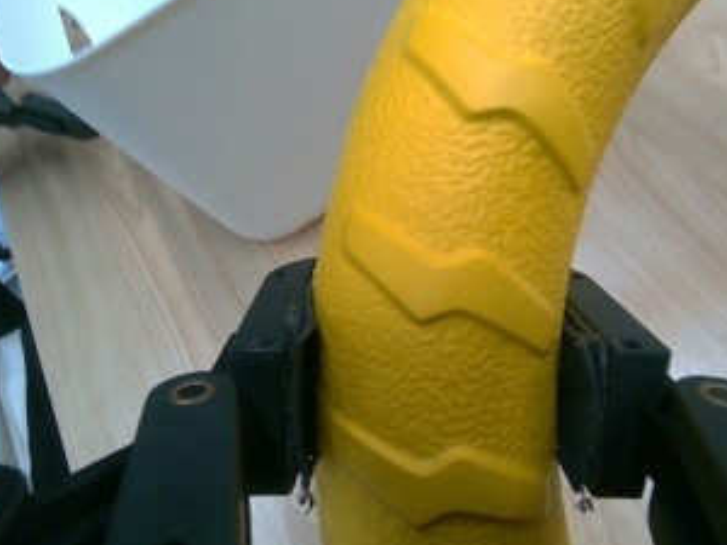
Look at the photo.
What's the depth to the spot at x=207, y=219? I'd say 325 mm.
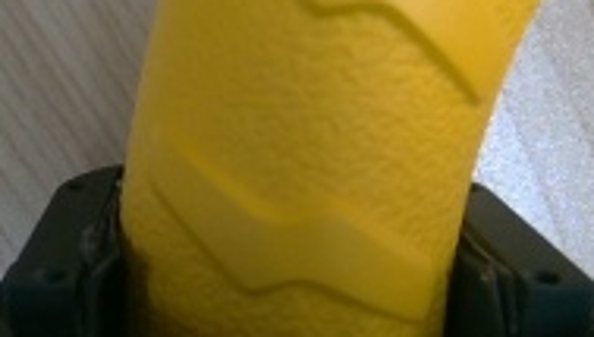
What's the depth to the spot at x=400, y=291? I'd say 66 mm.
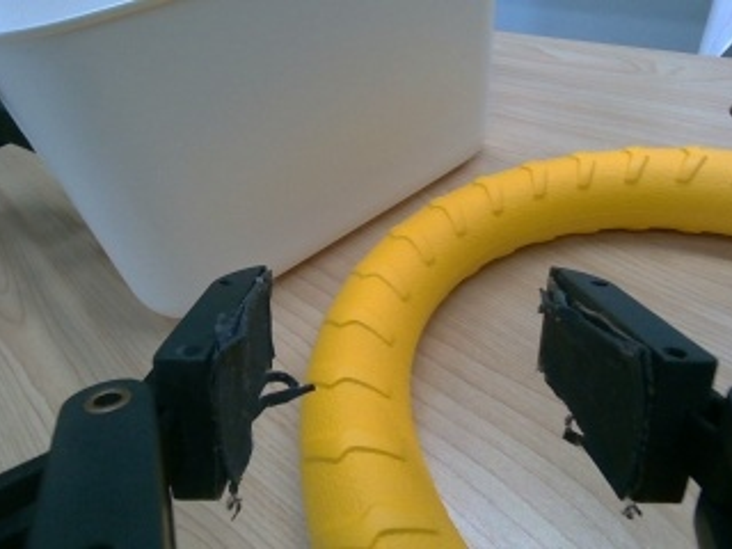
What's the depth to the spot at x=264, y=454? I'd say 201 mm.
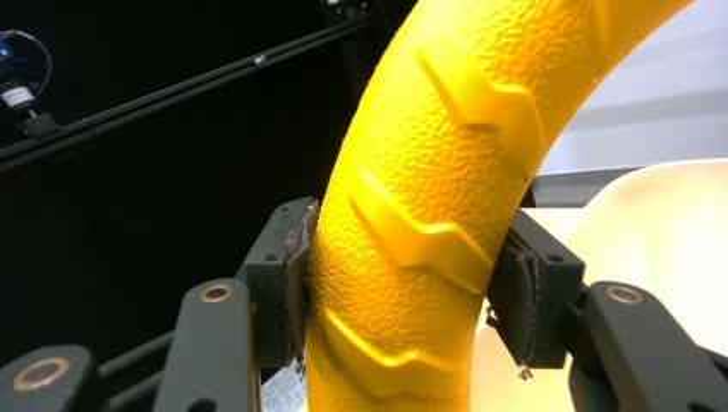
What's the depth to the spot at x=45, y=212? I'd say 814 mm.
